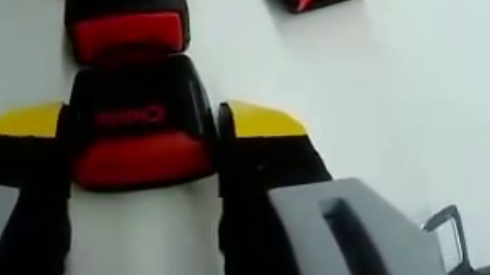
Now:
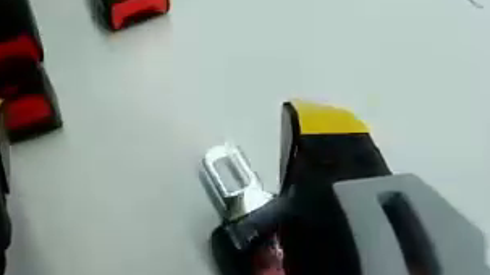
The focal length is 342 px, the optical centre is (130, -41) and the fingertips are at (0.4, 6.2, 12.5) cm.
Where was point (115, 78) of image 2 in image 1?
[298, 79]
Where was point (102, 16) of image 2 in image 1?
out of view
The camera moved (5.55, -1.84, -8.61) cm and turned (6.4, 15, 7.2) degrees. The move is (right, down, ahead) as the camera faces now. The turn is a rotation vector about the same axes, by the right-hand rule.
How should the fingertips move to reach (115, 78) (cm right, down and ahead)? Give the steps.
Same point in image 1: (298, 79)
Lens distortion: too large to triangulate
Estimated depth: about 22.2 cm
Right of the camera: about -1.0 cm
Down from the camera: about 8.1 cm
From the fingertips = (right, down, depth) - fingertips = (-1.0, 8.1, 22.2) - (0.4, 6.2, 12.5) = (-1.4, 1.9, 9.7) cm
Between the fingers? no
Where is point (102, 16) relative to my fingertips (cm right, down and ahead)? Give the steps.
Same point in image 1: out of view, so can't triangulate
Estimated depth: about 26.3 cm
Right of the camera = (x - centre x) * depth / focal length = (102 - 130) * 26.3 / 342 = -2.2 cm
Down from the camera = (y - centre y) * depth / focal length = (16 - (-41)) * 26.3 / 342 = 4.4 cm
From the fingertips = (right, down, depth) - fingertips = (-2.2, 4.4, 26.3) - (0.4, 6.2, 12.5) = (-2.6, -1.8, 13.8) cm
Between the fingers? no
